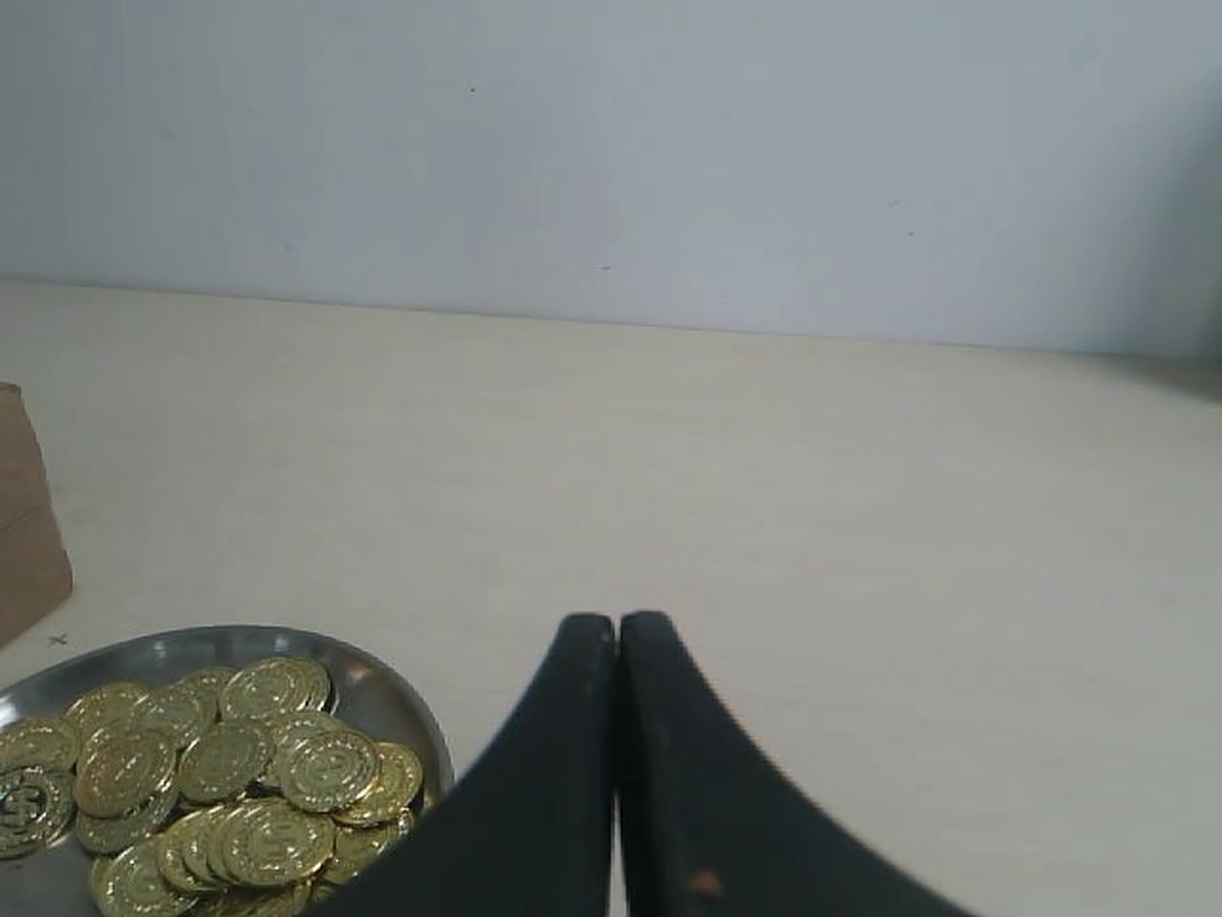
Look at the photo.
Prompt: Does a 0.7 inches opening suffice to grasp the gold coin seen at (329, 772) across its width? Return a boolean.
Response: false

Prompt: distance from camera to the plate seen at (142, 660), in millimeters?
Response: ~378 millimeters

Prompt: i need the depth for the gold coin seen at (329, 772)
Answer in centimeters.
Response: ~32.8 centimeters

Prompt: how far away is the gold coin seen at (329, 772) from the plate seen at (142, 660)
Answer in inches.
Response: ~4.2 inches

